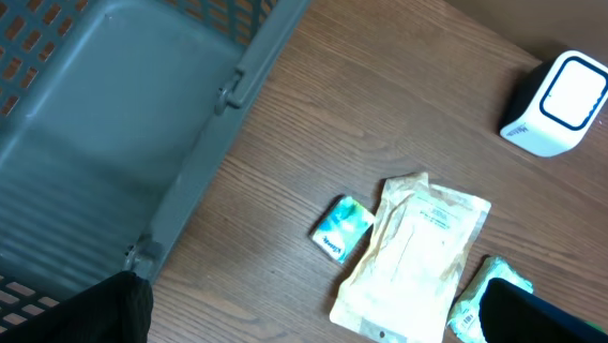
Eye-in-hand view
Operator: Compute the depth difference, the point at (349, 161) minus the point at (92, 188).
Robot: approx. 2.8 in
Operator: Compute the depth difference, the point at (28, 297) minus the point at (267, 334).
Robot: approx. -3.3 in
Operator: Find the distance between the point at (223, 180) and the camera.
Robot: approx. 18.0 in
